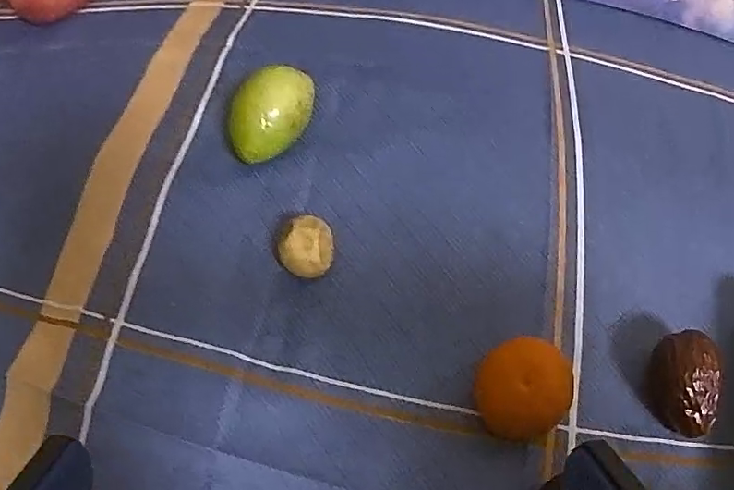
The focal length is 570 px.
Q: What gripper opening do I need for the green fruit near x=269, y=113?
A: 3.7 centimeters.
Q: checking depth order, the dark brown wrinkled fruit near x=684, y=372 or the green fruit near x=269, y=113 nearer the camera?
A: The dark brown wrinkled fruit.
